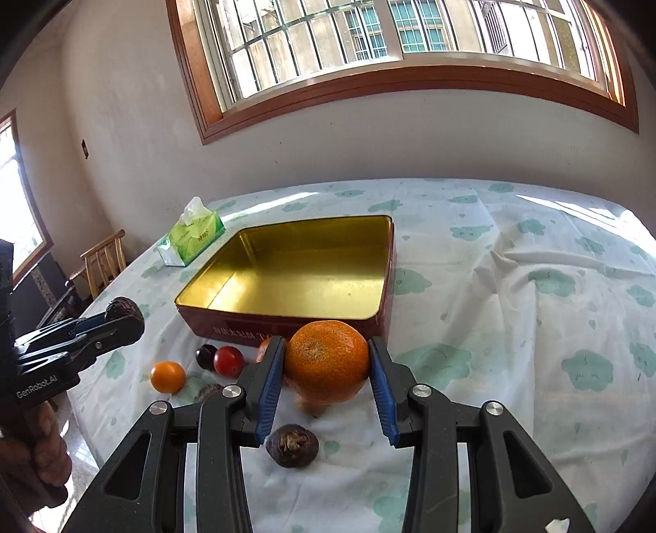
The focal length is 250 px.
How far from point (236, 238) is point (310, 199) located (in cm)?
24.2

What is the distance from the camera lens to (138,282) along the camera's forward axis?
0.45 metres

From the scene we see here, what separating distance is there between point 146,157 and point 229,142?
69.4 cm

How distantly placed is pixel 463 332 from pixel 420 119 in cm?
56.6

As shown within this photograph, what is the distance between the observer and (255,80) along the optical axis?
2.573ft

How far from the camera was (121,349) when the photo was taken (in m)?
0.28

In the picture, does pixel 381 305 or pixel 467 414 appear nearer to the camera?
pixel 467 414

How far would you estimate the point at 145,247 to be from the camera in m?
1.68

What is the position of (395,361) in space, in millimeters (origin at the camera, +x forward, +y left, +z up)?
(196, -56, -68)

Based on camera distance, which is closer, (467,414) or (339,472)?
(467,414)

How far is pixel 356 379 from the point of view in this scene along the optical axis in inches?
4.07

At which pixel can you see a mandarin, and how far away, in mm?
(326, 361), 102 mm

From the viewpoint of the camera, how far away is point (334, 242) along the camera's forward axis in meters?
0.35

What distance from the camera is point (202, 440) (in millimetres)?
53

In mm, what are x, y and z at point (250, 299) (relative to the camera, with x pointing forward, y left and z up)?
(311, 98, -26)

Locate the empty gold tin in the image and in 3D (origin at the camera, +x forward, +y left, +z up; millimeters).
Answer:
(287, 279), at (327, 52, 0)

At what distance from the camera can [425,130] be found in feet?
1.74

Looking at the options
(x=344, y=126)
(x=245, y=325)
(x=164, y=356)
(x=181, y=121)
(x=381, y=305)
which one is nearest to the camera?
(x=381, y=305)

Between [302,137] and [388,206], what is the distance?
427 mm
